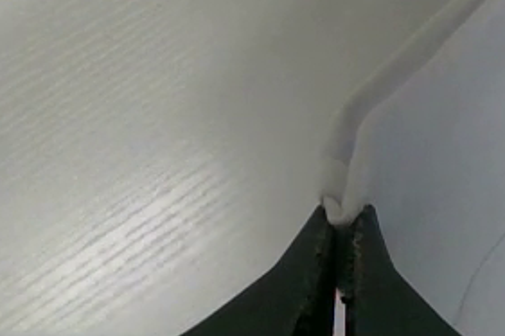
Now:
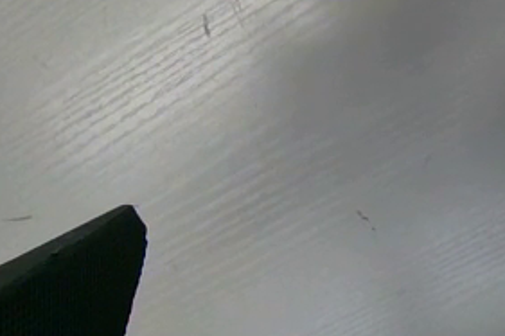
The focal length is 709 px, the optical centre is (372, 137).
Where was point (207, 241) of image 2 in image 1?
out of view
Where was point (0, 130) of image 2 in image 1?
out of view
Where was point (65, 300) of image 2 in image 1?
on the gripper
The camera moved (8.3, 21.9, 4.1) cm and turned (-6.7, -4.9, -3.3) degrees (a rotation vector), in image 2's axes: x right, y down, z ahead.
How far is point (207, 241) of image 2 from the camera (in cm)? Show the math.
Same point in image 1: out of view, so can't triangulate
Depth ≈ 30.2 cm
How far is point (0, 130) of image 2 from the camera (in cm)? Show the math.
Same point in image 1: out of view, so can't triangulate
Depth ≈ 28.9 cm
